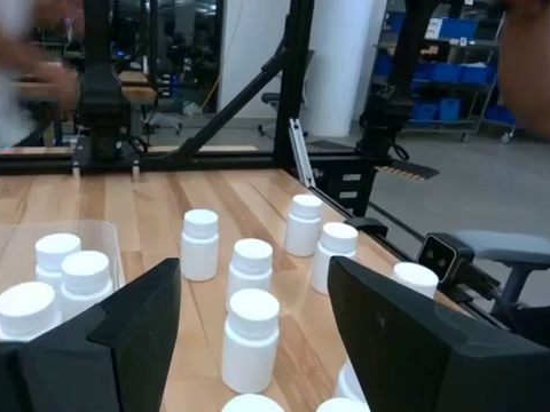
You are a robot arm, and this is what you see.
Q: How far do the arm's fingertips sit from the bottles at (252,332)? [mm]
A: 158 millimetres
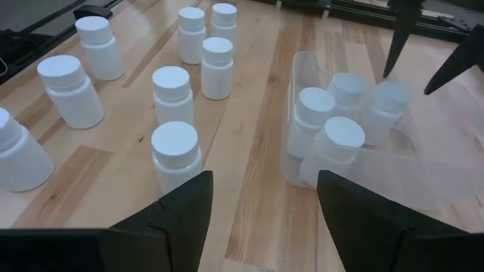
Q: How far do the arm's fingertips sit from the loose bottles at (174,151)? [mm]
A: 95 millimetres
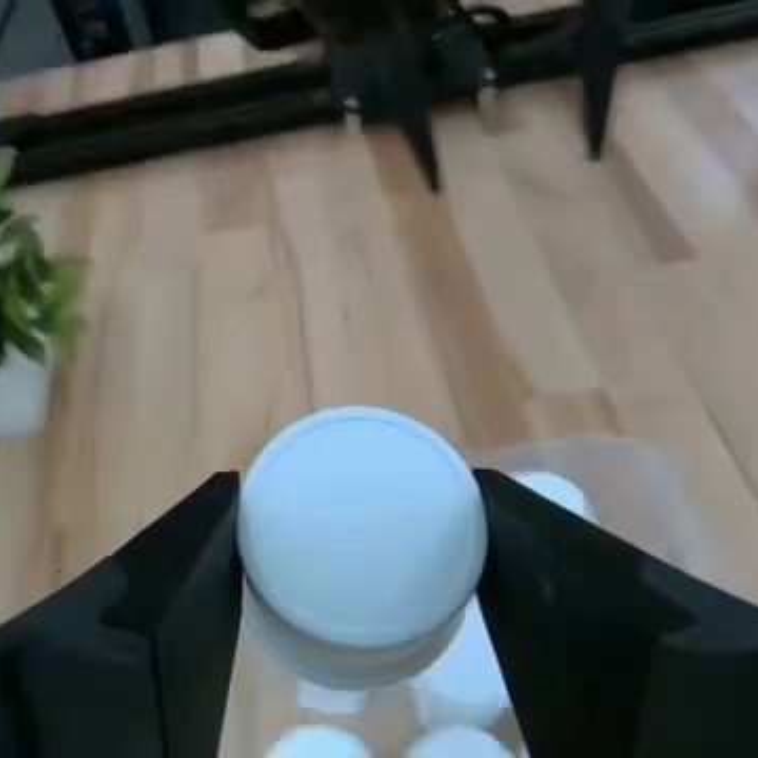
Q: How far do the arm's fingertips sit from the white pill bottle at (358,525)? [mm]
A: 17 millimetres
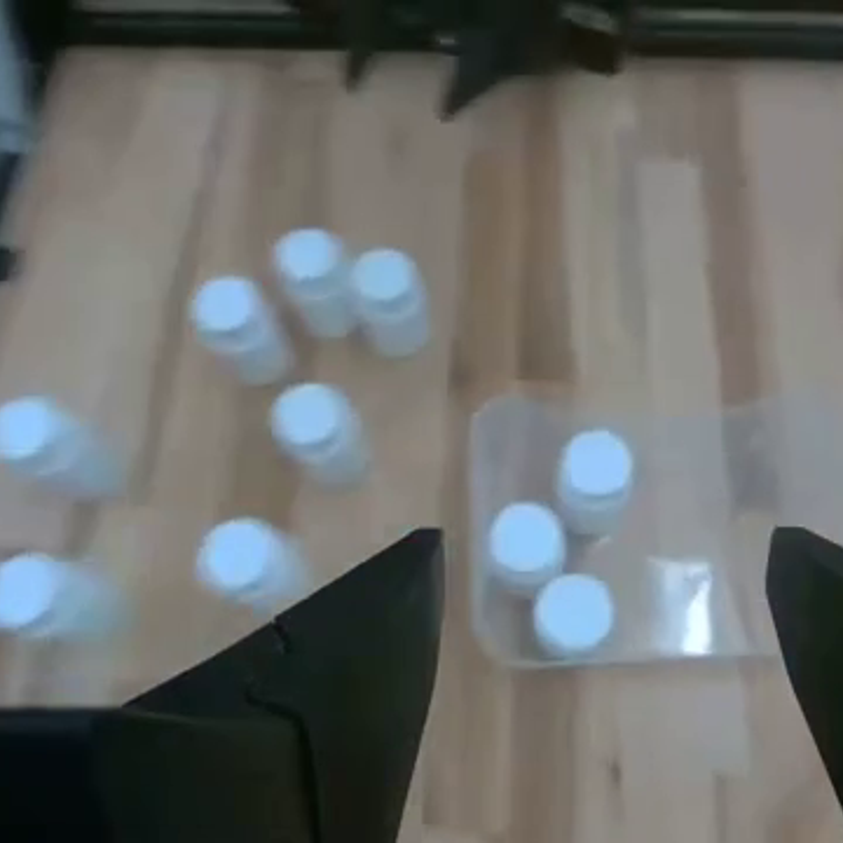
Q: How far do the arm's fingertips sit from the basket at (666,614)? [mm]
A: 349 millimetres
